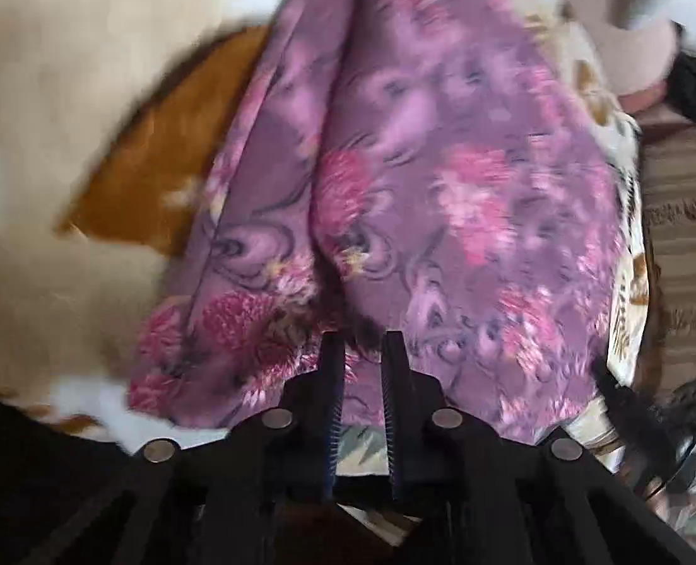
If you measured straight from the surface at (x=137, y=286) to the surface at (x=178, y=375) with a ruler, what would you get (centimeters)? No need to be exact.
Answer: approximately 3 cm
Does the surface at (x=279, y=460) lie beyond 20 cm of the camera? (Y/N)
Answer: N
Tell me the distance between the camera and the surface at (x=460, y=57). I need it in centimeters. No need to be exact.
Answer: approximately 16 cm
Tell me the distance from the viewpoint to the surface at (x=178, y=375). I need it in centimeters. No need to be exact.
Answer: approximately 10 cm
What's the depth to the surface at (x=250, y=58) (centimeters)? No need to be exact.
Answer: approximately 11 cm
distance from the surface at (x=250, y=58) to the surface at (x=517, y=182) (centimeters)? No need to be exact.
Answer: approximately 16 cm
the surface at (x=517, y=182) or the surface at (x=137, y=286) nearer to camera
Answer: the surface at (x=137, y=286)
